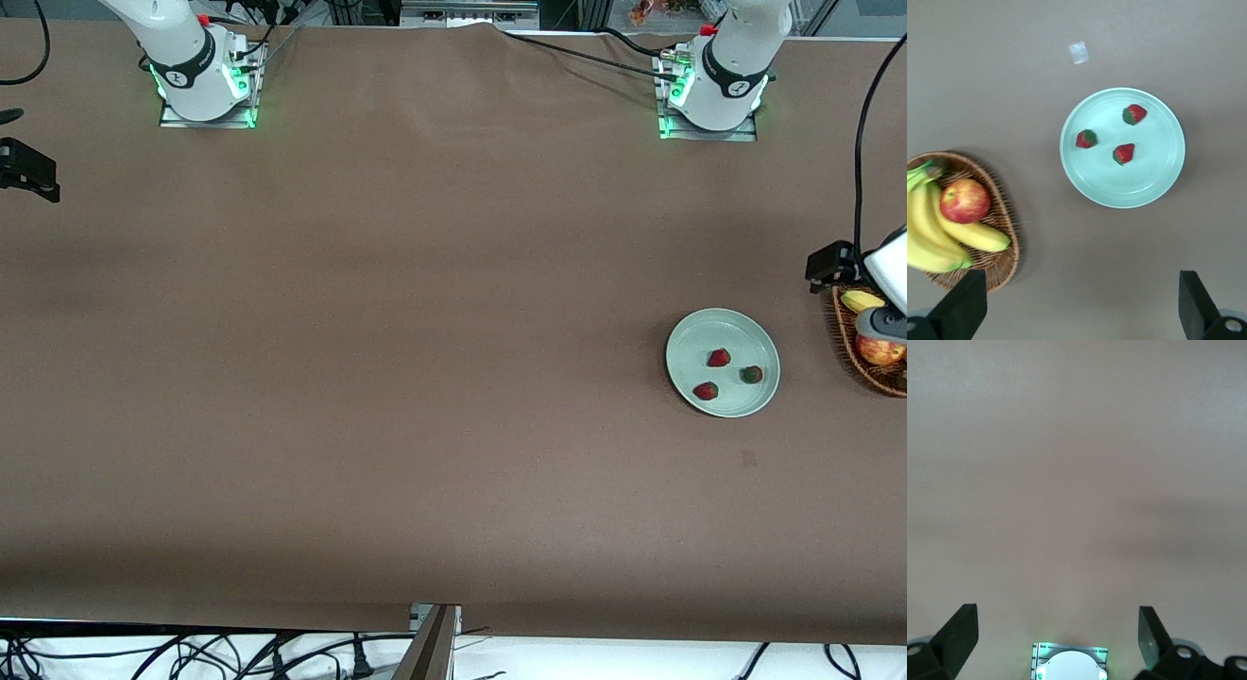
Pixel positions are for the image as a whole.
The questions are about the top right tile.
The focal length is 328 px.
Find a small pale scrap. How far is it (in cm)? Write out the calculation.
Position in the image: (1078, 52)
Edges: (1075, 43), (1082, 62)
Size in the image = sqrt((1082 - 1075)**2 + (62 - 43)**2) = 20 px
Actual size ~ 3.1 cm
Depth = focal length * actual size / size in the image = 328 * 3.1 / 20 = 50.8 cm
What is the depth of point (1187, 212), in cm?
56.5
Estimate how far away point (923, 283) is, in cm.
65.0
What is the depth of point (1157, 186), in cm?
54.1
